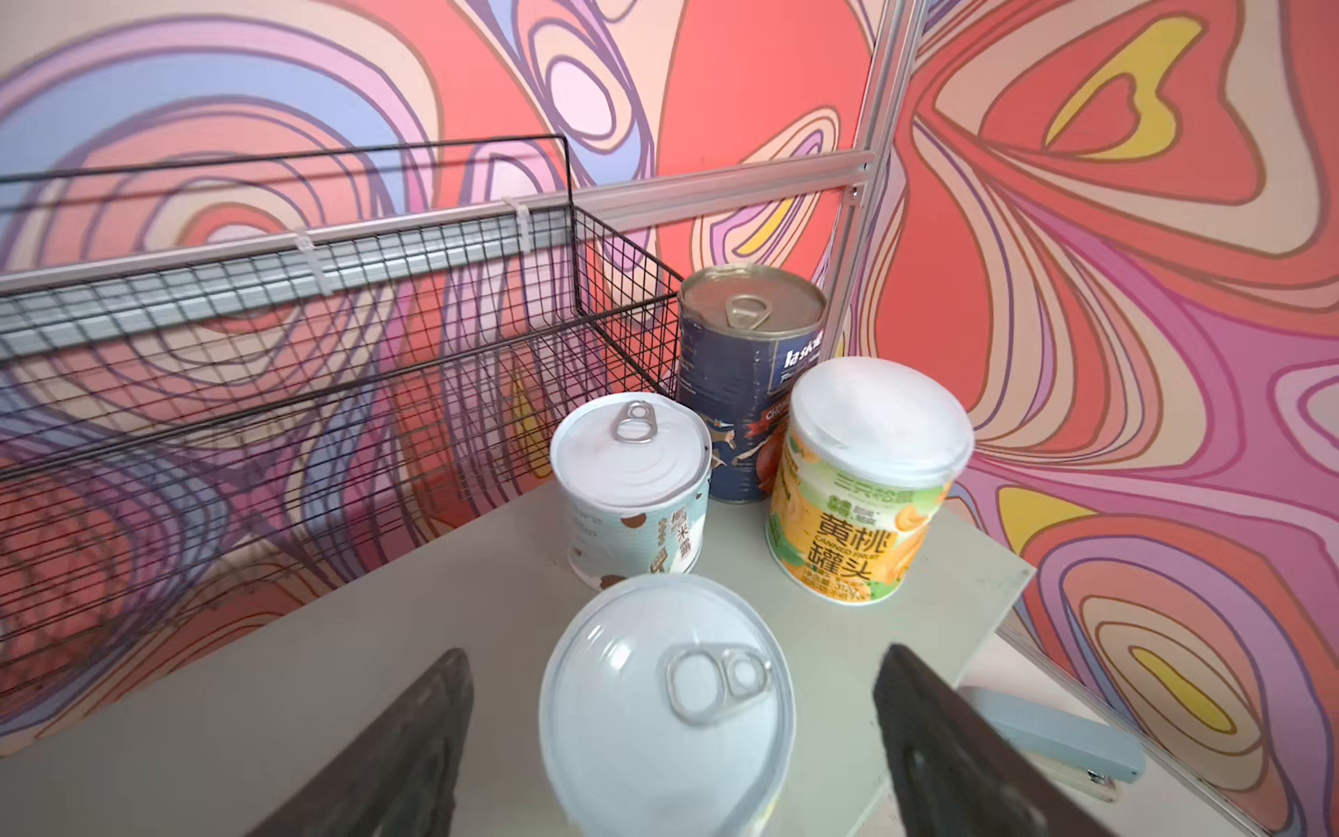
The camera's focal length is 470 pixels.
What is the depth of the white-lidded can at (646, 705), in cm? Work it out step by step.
Actual size: about 7.5 cm
Edges: (539, 705), (793, 705)
Apparent size = 793 - 539 = 254 px
Depth = focal length * actual size / apparent size = 470 * 7.5 / 254 = 13.9 cm
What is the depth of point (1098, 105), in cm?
41.3
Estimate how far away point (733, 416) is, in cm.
23.8
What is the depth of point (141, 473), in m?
0.32
